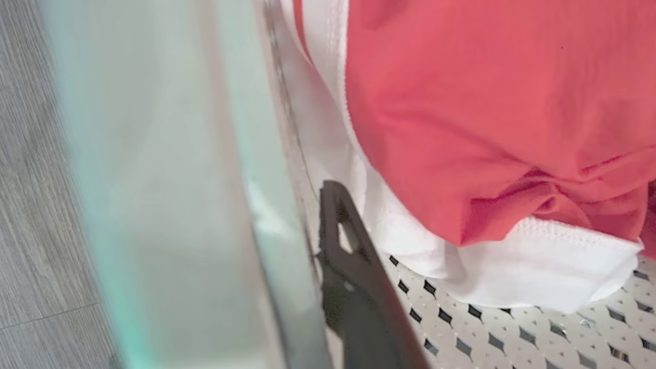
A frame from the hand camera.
Can you estimate how far pixel (417, 237) is from pixel (626, 102)? (Unit: mm) The distance separating pixel (626, 102) and pixel (417, 237) is roughly 77 mm.
Quick one: depth of pixel (556, 105)? (Unit: mm) The camera sees pixel (556, 105) at a depth of 136 mm.
Pixel (497, 229) from pixel (556, 105), distance? (Unit: mm) Measured in 3D, the distance from pixel (497, 229) to pixel (556, 105) is 48 mm.
Given pixel (497, 229) and pixel (643, 41), return the one farther from the camera. Of pixel (497, 229) and pixel (643, 41), the more remote from the camera is pixel (497, 229).
In terms of depth, which comes first from the camera: pixel (626, 102) or pixel (651, 293)? Between pixel (651, 293) and pixel (626, 102), the nearer to the camera turns out to be pixel (626, 102).
Pixel (417, 237) — depth? (Unit: mm) Pixel (417, 237) sits 161 mm from the camera.
Compute the depth of pixel (459, 349) in camera coordinates. (Unit: mm) The camera depth at pixel (459, 349) is 174 mm.
how far pixel (643, 41) from pixel (651, 293)
(Unit: mm) The distance from pixel (643, 41) to pixel (651, 293) is 109 mm.
